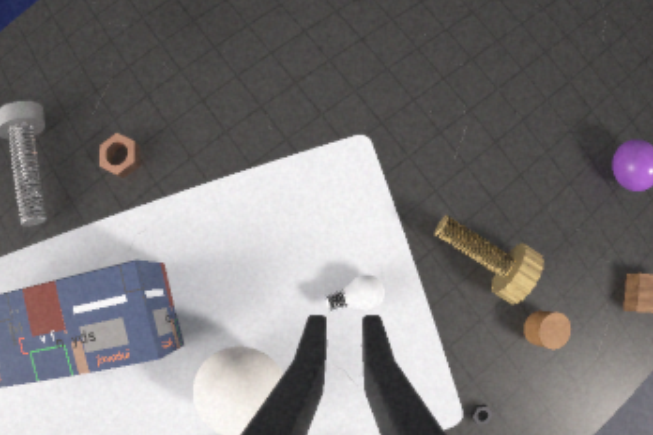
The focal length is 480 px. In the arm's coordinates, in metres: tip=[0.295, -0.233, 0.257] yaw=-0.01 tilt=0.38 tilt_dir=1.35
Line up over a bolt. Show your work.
Bolt: pixel (511, 269)
Spot straight below the gripper: (323, 302)
Error right in the picture ≈ 0.120 m
Error up in the picture ≈ 0.021 m
Picture right, in the arm's axes = (cos(yaw), sin(yaw)) = (cos(-0.01), sin(-0.01)) = (1.000, -0.010)
Picture up, in the arm's axes = (-sin(yaw), cos(yaw)) = (0.010, 1.000)
Move = error right × picture right + error up × picture up = 0.120 × (1.000, -0.010) + 0.021 × (0.010, 1.000) = (0.120, 0.020) m
Target = tip + move = (0.295, -0.233) + (0.120, 0.020) = (0.415, -0.213) m
Length of the move = √(0.120² + 0.020²) = 0.122 m
Lined up to begin with (within 0.02 m)? 0.122 ≥ 0.02, so no
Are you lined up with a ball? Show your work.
Ball: pixel (233, 389)
Spot straight below the gripper: (323, 302)
Error right in the picture ≈ -0.051 m
Error up in the picture ≈ -0.046 m
Picture right, in the arm's axes = (cos(yaw), sin(yaw)) = (cos(-0.01), sin(-0.01)) = (1.000, -0.010)
Picture up, in the arm's axes = (-sin(yaw), cos(yaw)) = (0.010, 1.000)
Move = error right × picture right + error up × picture up = -0.051 × (1.000, -0.010) + (-0.046) × (0.010, 1.000) = (-0.051, -0.045) m
Target = tip + move = (0.295, -0.233) + (-0.051, -0.045) = (0.244, -0.278) m
Length of the move = √((-0.051)² + (-0.045)²) = 0.068 m
Lined up (within 0.02 m)? 0.068 ≥ 0.02, so no
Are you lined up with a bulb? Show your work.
Bulb: pixel (359, 295)
Spot straight below the gripper: (323, 302)
Error right in the picture ≈ 0.022 m
Error up in the picture ≈ 0.006 m
Picture right, in the arm's axes = (cos(yaw), sin(yaw)) = (cos(-0.01), sin(-0.01)) = (1.000, -0.010)
Picture up, in the arm's axes = (-sin(yaw), cos(yaw)) = (0.010, 1.000)
Move = error right × picture right + error up × picture up = 0.022 × (1.000, -0.010) + 0.006 × (0.010, 1.000) = (0.022, 0.006) m
Target = tip + move = (0.295, -0.233) + (0.022, 0.006) = (0.317, -0.227) m
Length of the move = √(0.022² + 0.006²) = 0.023 m
Lined up (within 0.02 m)? 0.023 ≥ 0.02, so no
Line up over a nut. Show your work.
Nut: pixel (485, 419)
Spot straight below the gripper: (323, 302)
Error right in the picture ≈ 0.112 m
Error up in the picture ≈ -0.084 m
Picture right, in the arm's axes = (cos(yaw), sin(yaw)) = (cos(-0.01), sin(-0.01)) = (1.000, -0.010)
Picture up, in the arm's axes = (-sin(yaw), cos(yaw)) = (0.010, 1.000)
Move = error right × picture right + error up × picture up = 0.112 × (1.000, -0.010) + (-0.084) × (0.010, 1.000) = (0.111, -0.085) m
Target = tip + move = (0.295, -0.233) + (0.111, -0.085) = (0.406, -0.318) m
Length of the move = √(0.111² + (-0.085)²) = 0.140 m
Lined up to begin with (within 0.02 m)? 0.140 ≥ 0.02, so no
